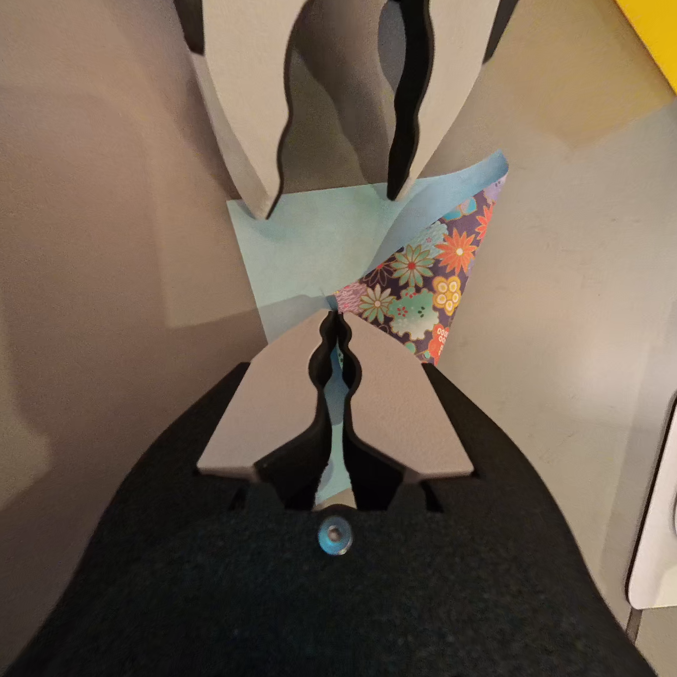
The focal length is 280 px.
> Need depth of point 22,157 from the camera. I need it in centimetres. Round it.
Roughly 10 cm.
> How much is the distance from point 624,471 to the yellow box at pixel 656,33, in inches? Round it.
About 14 in apart.
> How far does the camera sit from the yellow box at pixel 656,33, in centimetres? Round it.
It's roughly 21 cm from the lens.
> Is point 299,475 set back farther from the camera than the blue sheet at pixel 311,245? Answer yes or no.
No.
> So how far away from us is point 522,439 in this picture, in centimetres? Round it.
21 cm, roughly.
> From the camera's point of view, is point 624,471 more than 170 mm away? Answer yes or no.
Yes.
